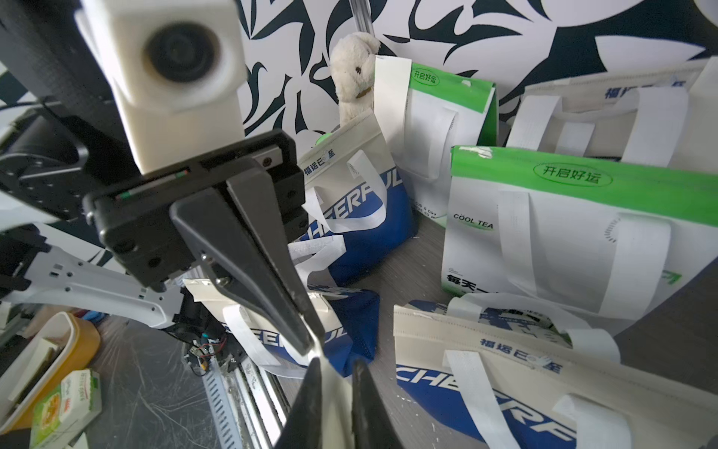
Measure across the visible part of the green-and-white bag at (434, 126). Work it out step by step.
Physical size ≈ 22.5 cm
Edge pixels: (428, 216), (438, 69)
Size in pixels = √((438 - 428)² + (216 - 69)²) = 147 px
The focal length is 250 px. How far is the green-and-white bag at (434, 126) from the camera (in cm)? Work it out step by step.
Depth = focal length × physical size / size in pixels = 250 × 22.5 / 147 = 38.3 cm
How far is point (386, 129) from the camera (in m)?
0.43
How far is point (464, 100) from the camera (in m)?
0.32
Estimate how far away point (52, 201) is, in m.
0.17
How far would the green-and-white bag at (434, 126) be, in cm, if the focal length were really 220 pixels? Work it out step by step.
Depth = focal length × physical size / size in pixels = 220 × 22.5 / 147 = 33.7 cm
